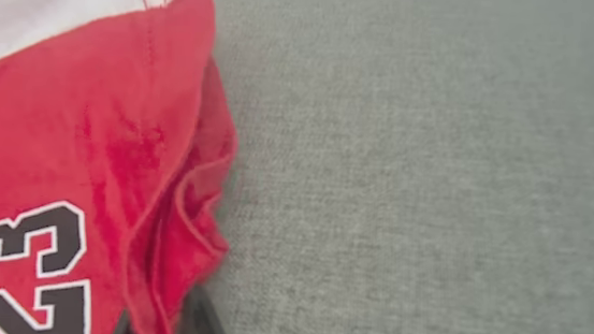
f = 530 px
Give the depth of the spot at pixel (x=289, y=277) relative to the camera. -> Maybe 0.108m.
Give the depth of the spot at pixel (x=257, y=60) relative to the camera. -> Maybe 0.173m.
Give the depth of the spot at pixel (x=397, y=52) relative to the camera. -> Maybe 0.173m.
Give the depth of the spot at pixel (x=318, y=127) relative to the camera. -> Maybe 0.145m.
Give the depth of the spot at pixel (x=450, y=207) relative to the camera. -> Maybe 0.122m.
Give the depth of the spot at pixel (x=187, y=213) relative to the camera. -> Maybe 0.109m.
